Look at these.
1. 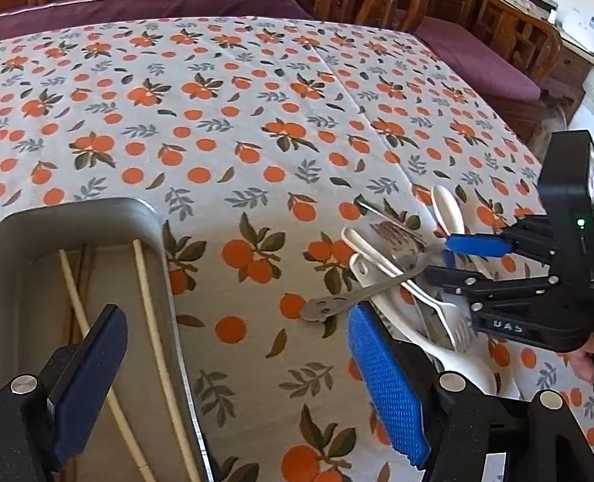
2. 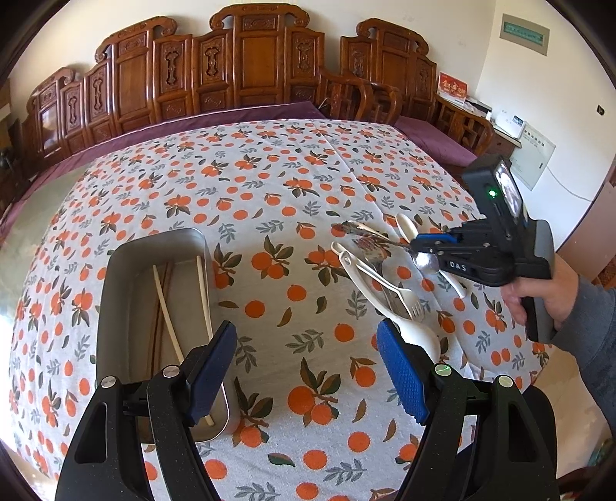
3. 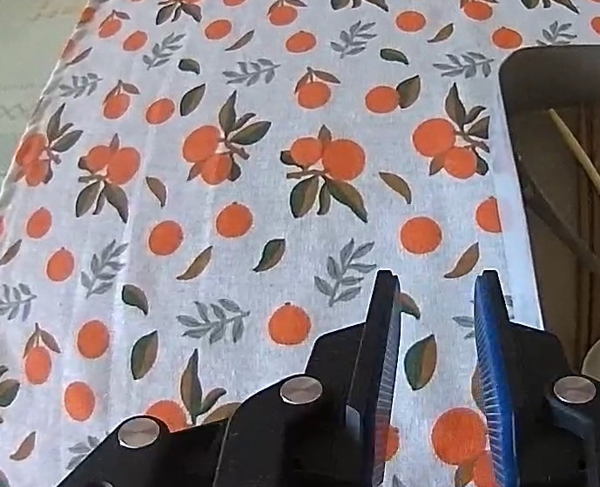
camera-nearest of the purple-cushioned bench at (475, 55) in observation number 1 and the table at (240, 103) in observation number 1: The table
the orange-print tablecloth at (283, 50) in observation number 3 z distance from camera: 35 cm
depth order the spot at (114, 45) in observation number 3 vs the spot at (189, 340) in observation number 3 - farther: The spot at (114, 45) in observation number 3
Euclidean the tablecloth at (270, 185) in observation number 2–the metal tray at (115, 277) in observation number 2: 28 cm
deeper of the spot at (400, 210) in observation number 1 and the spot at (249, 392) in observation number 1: The spot at (400, 210) in observation number 1
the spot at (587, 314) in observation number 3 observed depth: 24 cm
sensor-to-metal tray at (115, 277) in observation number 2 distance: 20 cm
